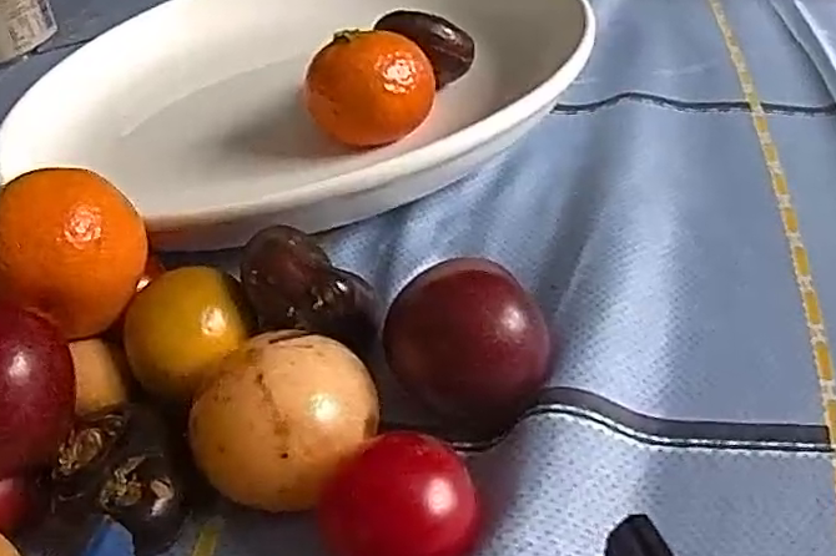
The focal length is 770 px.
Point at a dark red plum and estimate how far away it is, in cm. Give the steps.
Location: (466, 339)
Edges: (410, 282), (526, 409)
Apparent span = √((526 − 410)² + (409 − 282)²) = 172 px
Real span ≈ 4.1 cm
Distance = focal length × real span ÷ apparent span = 770 × 4.1 ÷ 172 = 18.4 cm
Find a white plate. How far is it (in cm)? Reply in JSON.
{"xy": [155, 96], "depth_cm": 36.0}
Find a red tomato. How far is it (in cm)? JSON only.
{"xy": [398, 505], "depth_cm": 14.8}
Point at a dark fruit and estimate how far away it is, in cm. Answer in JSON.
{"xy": [428, 43], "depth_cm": 28.0}
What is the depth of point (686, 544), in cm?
15.2
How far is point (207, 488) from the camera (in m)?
0.187
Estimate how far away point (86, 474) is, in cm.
17.3
